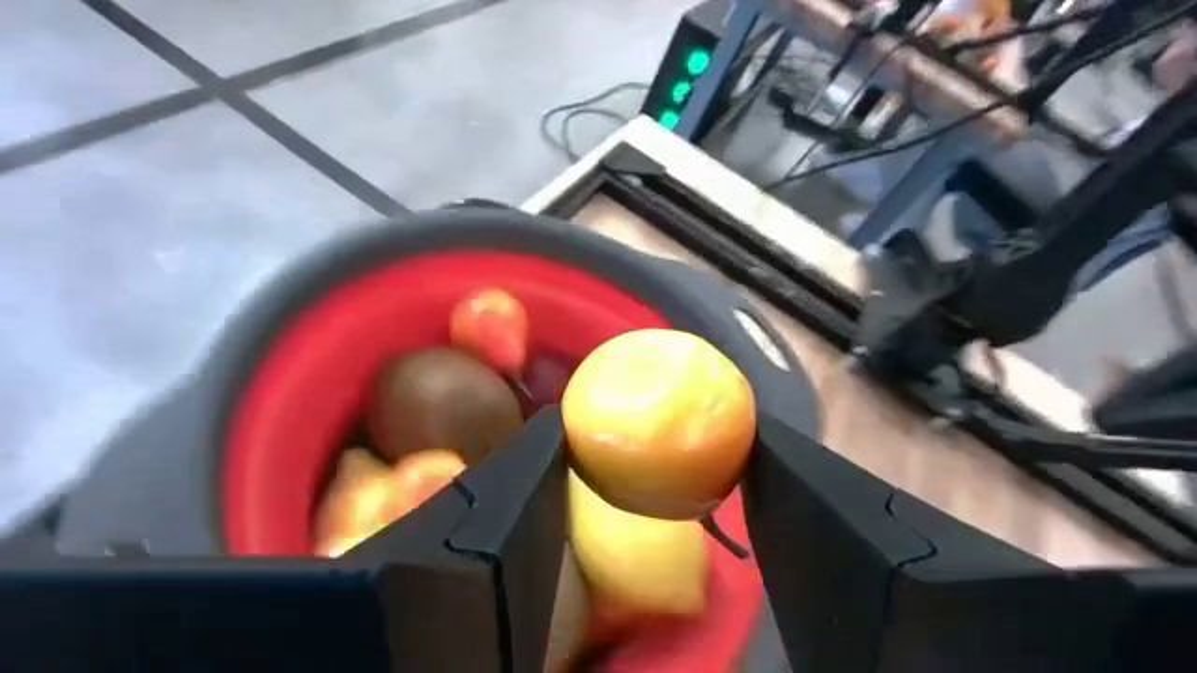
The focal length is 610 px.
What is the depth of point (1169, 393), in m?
0.229
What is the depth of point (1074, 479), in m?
0.608
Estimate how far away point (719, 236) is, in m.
0.649
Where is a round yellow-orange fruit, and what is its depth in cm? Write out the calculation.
Position in the image: (659, 402)
Opposite edges: (565, 424), (754, 424)
Size in pixels = 754 - 565 = 189 px
Actual size ~ 2.9 cm
Distance = focal length * actual size / size in pixels = 610 * 2.9 / 189 = 9.4 cm
